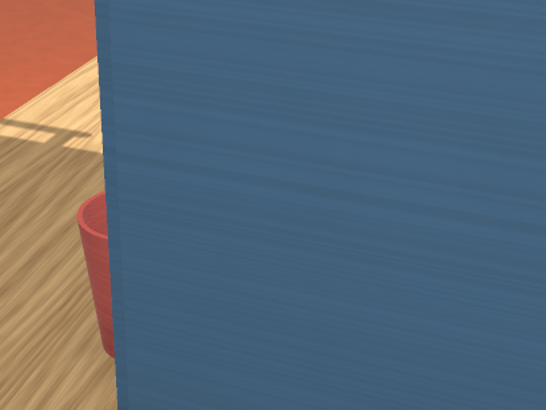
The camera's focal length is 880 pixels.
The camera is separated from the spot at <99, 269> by 50.4 cm.
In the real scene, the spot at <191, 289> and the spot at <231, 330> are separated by 2.6 cm, point to point.
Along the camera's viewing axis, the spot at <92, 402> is 50.6 cm out.
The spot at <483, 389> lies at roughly 37.4 cm from the camera.
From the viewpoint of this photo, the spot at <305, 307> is 38.3 cm away.
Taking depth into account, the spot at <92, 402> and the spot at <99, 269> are 7.7 cm apart.
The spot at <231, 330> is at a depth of 40.2 cm.
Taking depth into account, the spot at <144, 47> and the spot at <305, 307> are 13.0 cm apart.
